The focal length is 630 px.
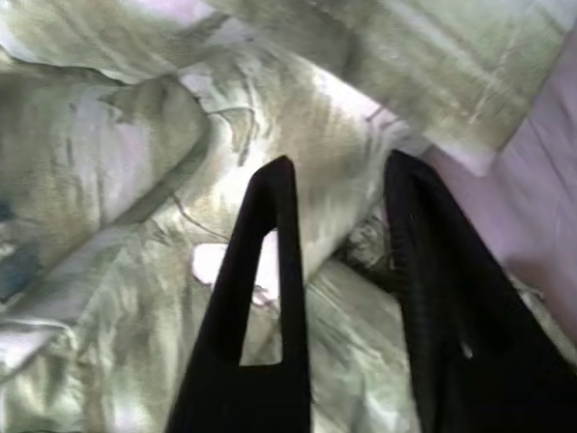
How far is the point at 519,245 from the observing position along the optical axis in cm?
36.5

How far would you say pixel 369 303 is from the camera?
0.291m

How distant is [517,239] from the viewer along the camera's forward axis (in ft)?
1.196

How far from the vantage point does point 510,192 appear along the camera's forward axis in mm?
366
